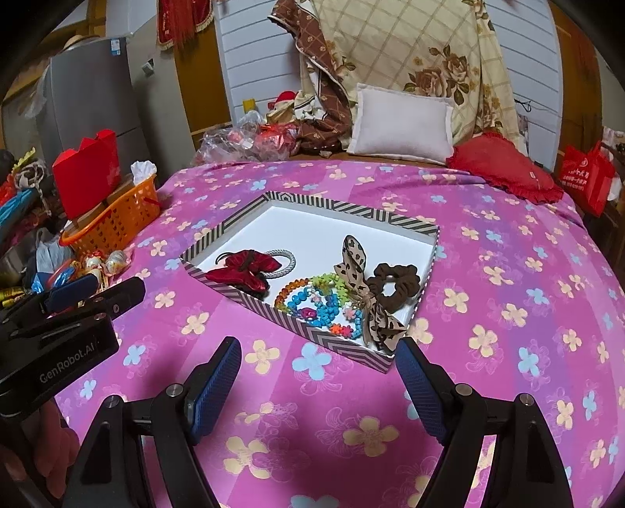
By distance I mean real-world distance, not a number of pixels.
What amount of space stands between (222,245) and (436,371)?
387 mm

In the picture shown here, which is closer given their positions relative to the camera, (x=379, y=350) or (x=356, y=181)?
(x=379, y=350)

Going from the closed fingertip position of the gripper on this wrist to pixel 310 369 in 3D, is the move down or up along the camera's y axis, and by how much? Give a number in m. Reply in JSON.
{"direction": "down", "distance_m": 0.054}

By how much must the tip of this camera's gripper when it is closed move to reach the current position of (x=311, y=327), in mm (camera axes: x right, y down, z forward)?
(-4, 10, 90)

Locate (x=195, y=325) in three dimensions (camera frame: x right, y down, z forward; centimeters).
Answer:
(-15.2, 6.1, 27.8)

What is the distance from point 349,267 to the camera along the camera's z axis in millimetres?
278

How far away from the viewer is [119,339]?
26.6cm

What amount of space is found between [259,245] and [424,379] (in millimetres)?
340

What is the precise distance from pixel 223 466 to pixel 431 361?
22.4cm

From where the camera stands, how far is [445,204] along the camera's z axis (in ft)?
1.44

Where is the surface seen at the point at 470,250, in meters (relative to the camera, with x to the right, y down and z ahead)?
(0.248, -0.044, 0.326)

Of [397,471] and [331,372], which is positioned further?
[331,372]

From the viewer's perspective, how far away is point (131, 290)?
0.13 m

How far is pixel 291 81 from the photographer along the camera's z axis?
871 millimetres

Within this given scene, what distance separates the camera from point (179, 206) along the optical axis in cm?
57.4

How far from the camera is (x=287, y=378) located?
0.22 meters

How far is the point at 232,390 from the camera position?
0.21 metres

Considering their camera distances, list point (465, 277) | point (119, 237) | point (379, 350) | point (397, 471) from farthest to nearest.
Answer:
1. point (119, 237)
2. point (465, 277)
3. point (379, 350)
4. point (397, 471)

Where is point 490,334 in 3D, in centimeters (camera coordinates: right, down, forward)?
(20.2, 6.5, 21.9)

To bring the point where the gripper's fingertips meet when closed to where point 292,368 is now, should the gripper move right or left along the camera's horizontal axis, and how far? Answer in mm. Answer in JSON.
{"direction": "left", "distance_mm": 23}

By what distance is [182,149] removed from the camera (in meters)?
1.27

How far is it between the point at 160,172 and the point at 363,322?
185.0 cm

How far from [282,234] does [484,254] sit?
1.107 feet

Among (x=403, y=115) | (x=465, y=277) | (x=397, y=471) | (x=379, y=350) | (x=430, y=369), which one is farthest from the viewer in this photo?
(x=403, y=115)

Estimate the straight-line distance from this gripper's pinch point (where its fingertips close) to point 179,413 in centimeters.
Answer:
8.2

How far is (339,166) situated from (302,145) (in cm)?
33.2

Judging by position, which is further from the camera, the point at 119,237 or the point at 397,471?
the point at 119,237
